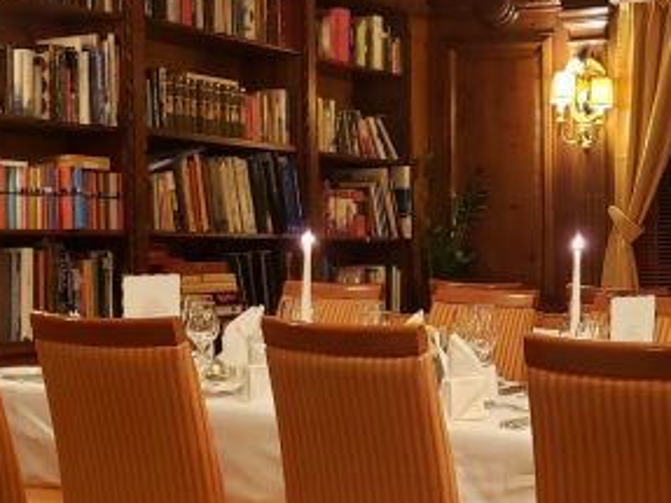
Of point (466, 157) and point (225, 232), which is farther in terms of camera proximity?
point (466, 157)

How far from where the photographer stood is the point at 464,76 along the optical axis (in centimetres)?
692

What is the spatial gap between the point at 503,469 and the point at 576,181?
4071 mm

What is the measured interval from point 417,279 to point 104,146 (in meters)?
2.15

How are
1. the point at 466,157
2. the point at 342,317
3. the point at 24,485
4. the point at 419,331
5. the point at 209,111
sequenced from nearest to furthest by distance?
the point at 419,331
the point at 24,485
the point at 342,317
the point at 209,111
the point at 466,157

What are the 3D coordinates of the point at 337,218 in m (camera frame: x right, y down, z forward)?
(0.02, -0.16, 6.36)

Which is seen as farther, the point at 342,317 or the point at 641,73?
the point at 641,73

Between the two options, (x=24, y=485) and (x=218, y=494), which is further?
(x=24, y=485)

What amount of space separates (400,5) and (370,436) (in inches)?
181

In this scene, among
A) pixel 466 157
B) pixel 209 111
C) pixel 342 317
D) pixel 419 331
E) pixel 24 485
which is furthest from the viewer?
pixel 466 157

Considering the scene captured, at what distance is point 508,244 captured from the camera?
683 centimetres

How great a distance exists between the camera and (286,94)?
5995 millimetres

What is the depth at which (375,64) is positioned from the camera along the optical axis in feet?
21.7

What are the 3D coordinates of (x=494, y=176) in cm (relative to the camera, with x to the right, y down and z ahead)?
(83, -40, 686)

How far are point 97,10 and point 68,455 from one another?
2.44 m

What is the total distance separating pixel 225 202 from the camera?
5662 millimetres

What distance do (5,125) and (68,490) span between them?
2207 mm

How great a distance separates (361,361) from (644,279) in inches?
170

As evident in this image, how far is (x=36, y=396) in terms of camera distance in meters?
3.50

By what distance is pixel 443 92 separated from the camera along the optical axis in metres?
6.94

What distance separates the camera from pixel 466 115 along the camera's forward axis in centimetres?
692

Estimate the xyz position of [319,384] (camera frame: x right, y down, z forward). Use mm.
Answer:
(-29, 253, 2512)

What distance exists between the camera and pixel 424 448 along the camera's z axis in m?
2.39
